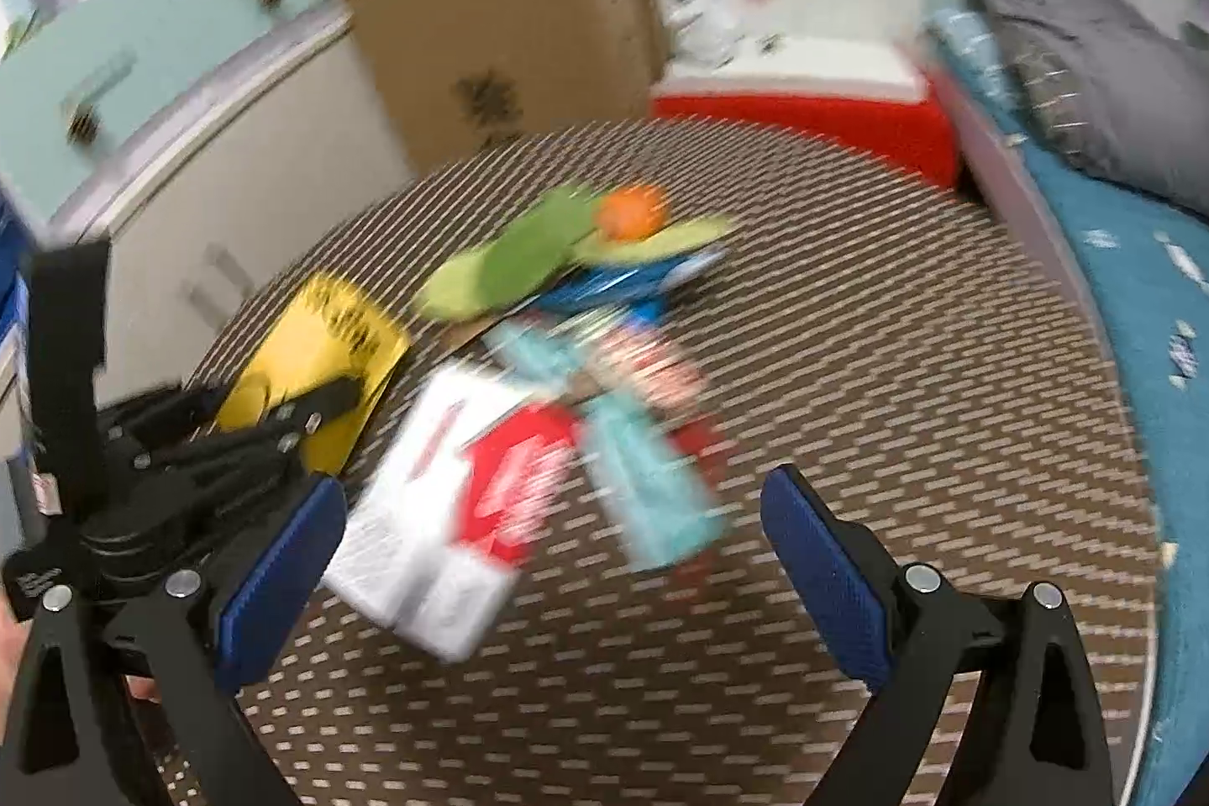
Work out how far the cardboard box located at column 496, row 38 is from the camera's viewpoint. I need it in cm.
Close to 72.7 cm.
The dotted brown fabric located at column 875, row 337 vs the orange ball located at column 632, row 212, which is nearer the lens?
Going with the dotted brown fabric.
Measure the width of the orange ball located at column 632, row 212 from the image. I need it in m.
It measures about 0.033 m.
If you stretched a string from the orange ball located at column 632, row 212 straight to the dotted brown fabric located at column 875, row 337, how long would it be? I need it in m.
Roughly 0.124 m.
